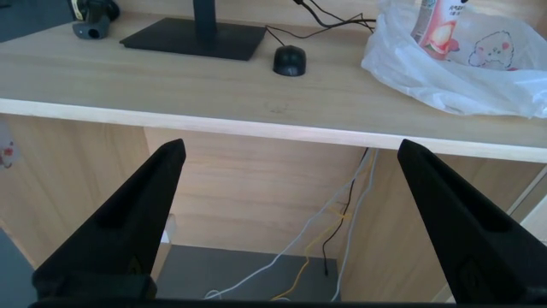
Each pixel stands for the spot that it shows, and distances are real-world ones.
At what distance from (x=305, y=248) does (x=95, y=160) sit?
32.58 inches

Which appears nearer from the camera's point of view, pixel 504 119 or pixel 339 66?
pixel 504 119

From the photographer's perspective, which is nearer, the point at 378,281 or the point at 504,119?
the point at 504,119

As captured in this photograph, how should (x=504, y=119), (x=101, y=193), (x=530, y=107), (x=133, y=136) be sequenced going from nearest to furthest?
(x=530, y=107)
(x=504, y=119)
(x=101, y=193)
(x=133, y=136)

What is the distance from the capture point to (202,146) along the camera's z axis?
2.895 feet

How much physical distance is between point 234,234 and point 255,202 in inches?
8.71

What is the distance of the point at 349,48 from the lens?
21.45 inches

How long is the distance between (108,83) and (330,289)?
1.057m

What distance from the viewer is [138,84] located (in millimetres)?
350

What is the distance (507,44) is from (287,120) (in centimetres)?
41.4

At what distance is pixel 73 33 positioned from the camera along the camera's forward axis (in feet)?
1.668

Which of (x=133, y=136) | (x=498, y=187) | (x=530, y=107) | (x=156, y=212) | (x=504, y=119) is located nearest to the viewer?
(x=156, y=212)

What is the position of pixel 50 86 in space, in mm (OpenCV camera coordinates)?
(-264, -90, 328)

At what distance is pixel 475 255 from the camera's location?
8.1 cm

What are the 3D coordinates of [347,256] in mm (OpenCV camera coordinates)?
(279, 353, 1040)

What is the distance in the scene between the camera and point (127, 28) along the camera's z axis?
21.17 inches

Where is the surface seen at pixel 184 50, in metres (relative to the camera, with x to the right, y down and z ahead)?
(-0.145, -0.183, 0.453)

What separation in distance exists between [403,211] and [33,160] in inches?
30.16

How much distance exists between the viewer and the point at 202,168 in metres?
0.941

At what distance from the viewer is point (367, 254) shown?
84.9cm

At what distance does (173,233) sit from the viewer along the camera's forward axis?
3.849ft

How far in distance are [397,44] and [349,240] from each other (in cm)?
79.6
